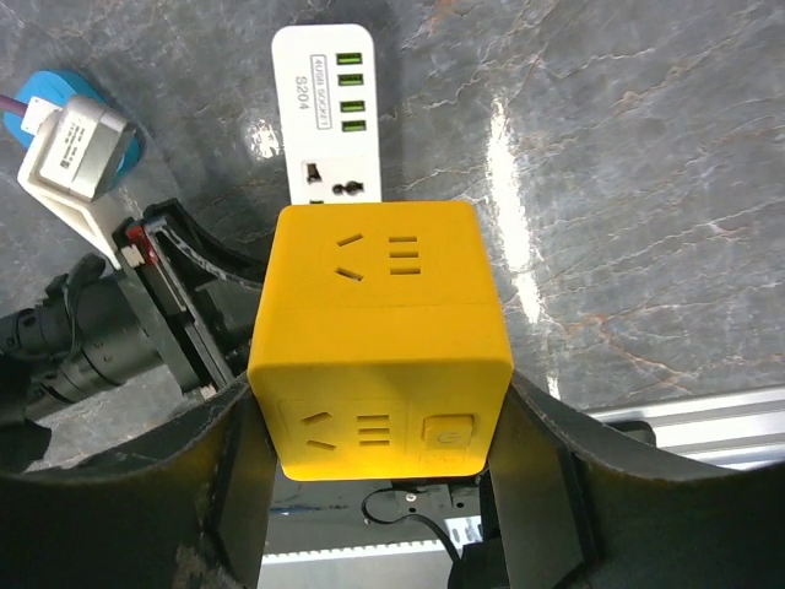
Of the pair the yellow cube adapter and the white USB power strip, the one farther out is the white USB power strip.
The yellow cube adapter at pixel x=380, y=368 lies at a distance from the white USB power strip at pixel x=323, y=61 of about 181 millimetres.
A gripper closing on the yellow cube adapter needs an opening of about 59 millimetres.
